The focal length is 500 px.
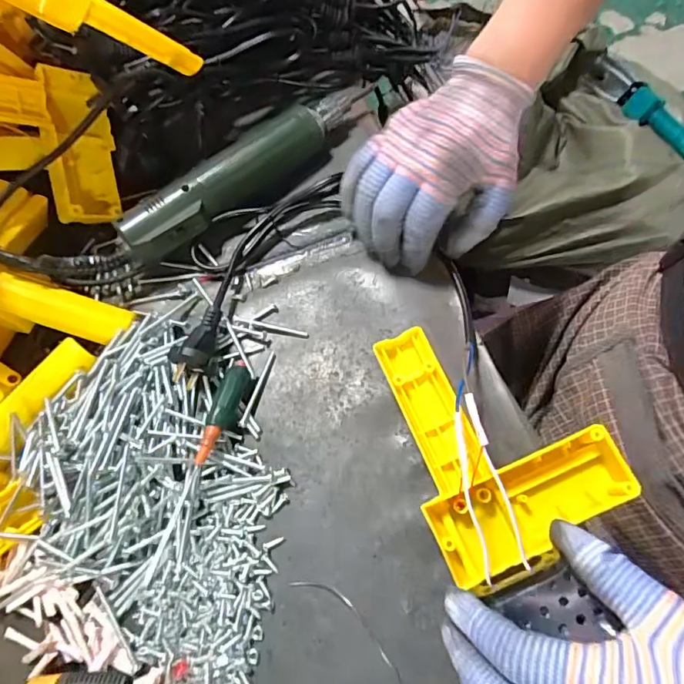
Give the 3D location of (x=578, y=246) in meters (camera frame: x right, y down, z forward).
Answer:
(0.488, -0.197, 1.028)

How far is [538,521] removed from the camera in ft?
0.955

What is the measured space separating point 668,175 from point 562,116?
0.234m

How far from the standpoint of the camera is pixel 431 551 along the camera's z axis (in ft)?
0.982

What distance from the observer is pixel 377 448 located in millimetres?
328

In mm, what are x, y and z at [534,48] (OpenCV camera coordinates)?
(130, -198, 336)

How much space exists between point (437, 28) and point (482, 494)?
1.011 metres

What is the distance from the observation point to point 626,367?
1.211 feet

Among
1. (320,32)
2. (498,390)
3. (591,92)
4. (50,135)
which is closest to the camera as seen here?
(498,390)

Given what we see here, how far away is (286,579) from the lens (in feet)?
0.986

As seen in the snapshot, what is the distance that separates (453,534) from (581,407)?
0.184 metres

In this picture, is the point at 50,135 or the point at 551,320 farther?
the point at 551,320

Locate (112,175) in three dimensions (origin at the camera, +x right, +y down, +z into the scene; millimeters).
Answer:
(-194, -141, 419)

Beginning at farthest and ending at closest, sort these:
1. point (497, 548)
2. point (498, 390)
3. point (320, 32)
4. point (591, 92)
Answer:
point (591, 92), point (320, 32), point (498, 390), point (497, 548)

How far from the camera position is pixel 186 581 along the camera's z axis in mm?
298

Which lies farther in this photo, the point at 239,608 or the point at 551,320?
the point at 551,320

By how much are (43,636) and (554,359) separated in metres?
0.432

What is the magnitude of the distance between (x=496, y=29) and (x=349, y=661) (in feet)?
1.332

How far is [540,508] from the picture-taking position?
29.6cm

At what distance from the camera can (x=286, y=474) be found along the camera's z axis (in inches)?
12.63

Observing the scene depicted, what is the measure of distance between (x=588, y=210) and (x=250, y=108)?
2.487 feet

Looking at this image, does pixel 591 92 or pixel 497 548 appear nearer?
pixel 497 548

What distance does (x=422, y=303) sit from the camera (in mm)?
364
